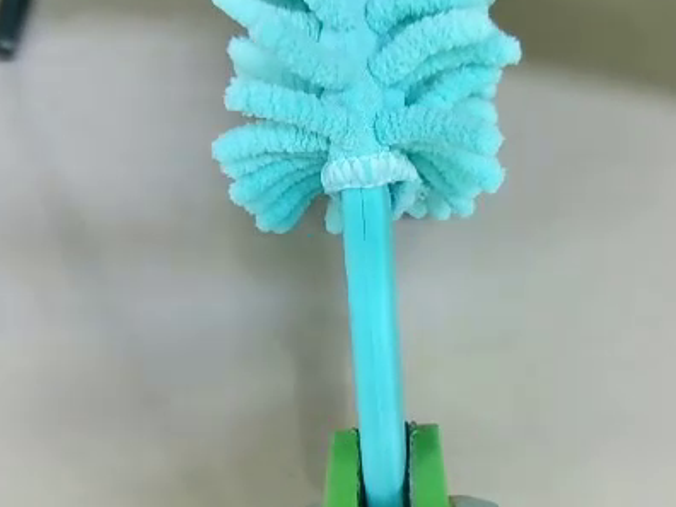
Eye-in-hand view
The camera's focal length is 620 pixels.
Give the range difference of pixel (70, 34) relative to the fluffy teal chenille duster at (369, 53). Answer: 6.3 centimeters
Give an estimate of the distance between pixel (313, 427) and the fluffy teal chenille duster at (369, 53). Answer: 12.3 centimeters
From the camera, how far is pixel (637, 412)? Answer: 21.5 centimeters
What is the true 3D distance from pixel (144, 50) to pixel (248, 393)? Answer: 11.8 centimeters
Pixel (670, 299) is how far from the camera? Answer: 21.9 centimeters
does pixel (248, 393) sit further than 35 centimeters away from the lens
Write 1 for yes and 0 for no. Answer: 0
Pixel (313, 427) is how far from the camera? Answer: 19.7 centimeters
